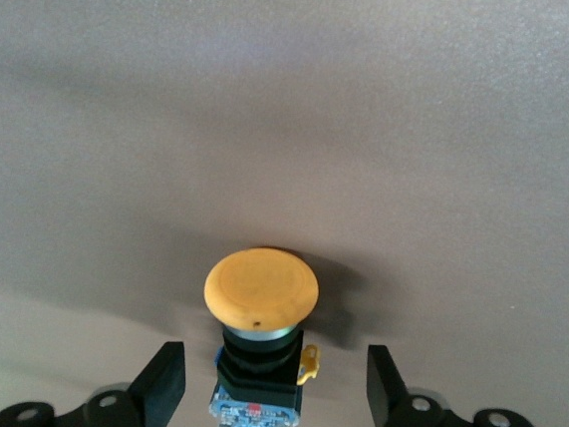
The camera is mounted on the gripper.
- distance camera the button seen at (260,326)
(in inches)
- 4.7 in
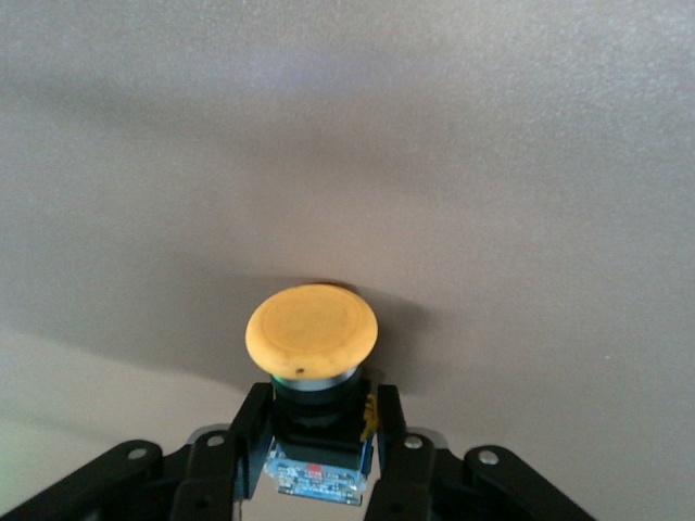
- distance camera the button seen at (312,358)
(in inches)
- 4.6 in
